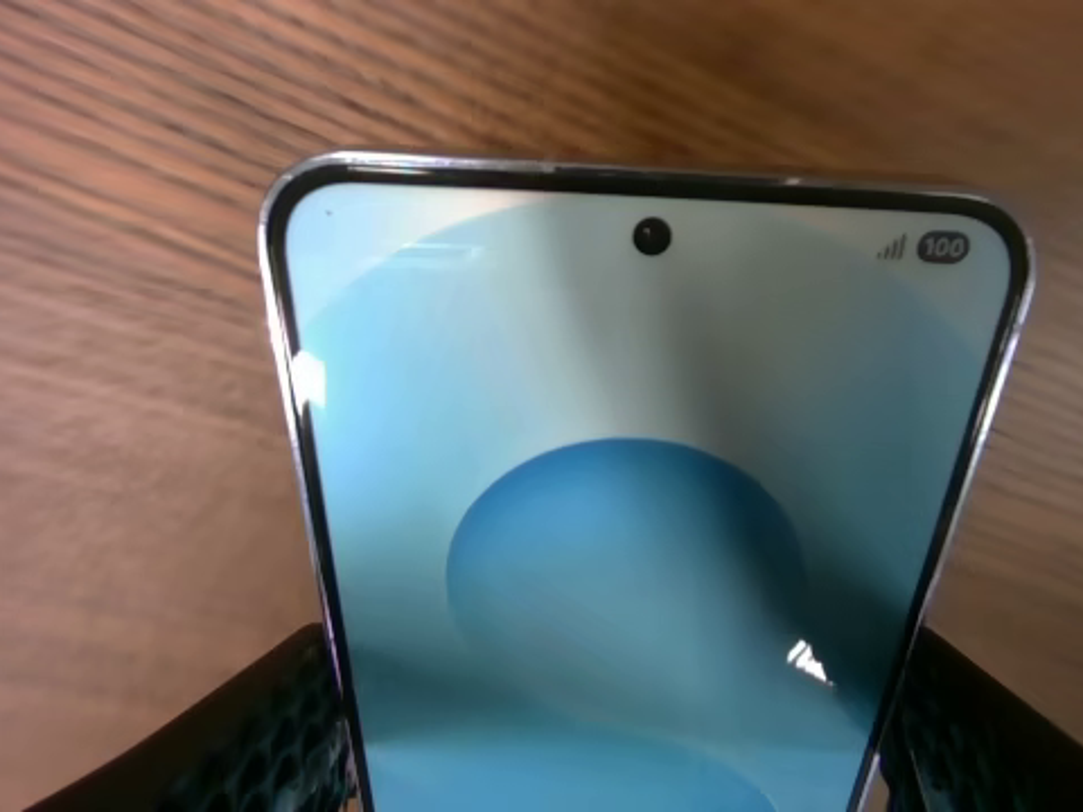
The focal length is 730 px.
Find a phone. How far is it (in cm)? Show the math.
Pixel: (644, 373)
Endpoints: (303, 478), (956, 512)
Size in pixels = √((956 - 303)² + (512 - 478)²) = 654 px
Physical size ≈ 6.9 cm
Distance from the camera = focal length · physical size / size in pixels = 730 · 6.9 / 654 = 7.7 cm
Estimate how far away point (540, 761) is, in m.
0.09
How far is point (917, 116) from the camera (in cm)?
9.3
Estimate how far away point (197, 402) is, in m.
0.10
